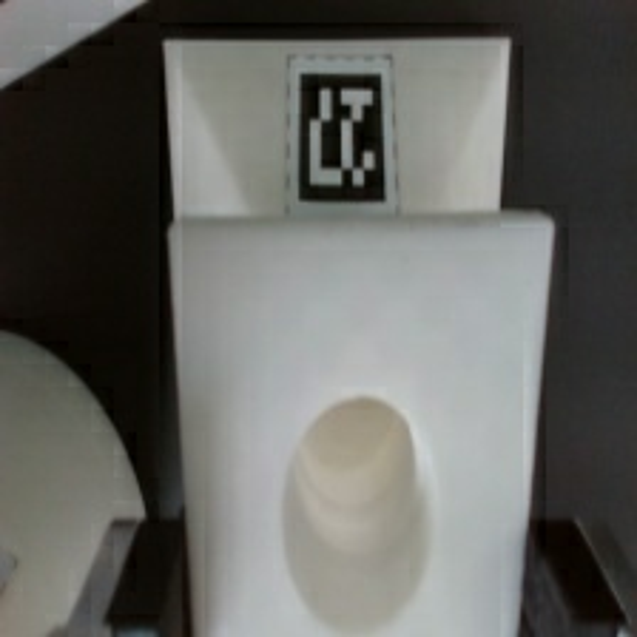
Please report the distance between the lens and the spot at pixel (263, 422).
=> Around 72 mm.
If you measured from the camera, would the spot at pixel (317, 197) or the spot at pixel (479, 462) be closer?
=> the spot at pixel (479, 462)
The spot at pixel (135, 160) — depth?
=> 127 mm or so.
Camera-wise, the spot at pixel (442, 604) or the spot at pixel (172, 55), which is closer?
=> It's the spot at pixel (442, 604).
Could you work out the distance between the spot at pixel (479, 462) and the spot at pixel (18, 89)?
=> Approximately 129 mm.
